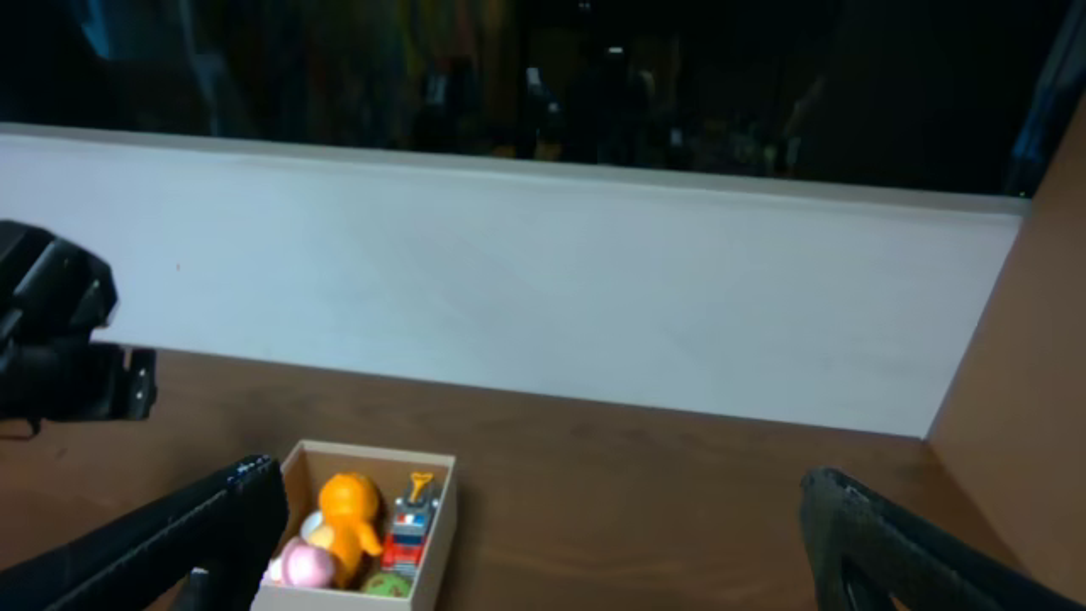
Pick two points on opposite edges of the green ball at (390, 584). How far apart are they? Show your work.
Physical size ≈ 4.7 cm
Opposite edges: (363, 584), (411, 584)
Size in pixels = 411 - 363 = 48 px
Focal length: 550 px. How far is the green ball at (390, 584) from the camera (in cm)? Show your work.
Depth = focal length × physical size / size in pixels = 550 × 4.7 / 48 = 53.9 cm
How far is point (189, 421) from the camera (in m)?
0.82
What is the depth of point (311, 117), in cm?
82.1
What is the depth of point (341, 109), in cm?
81.1
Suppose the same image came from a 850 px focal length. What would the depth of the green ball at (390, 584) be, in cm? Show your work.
Depth = focal length × physical size / size in pixels = 850 × 4.7 / 48 = 83.2 cm
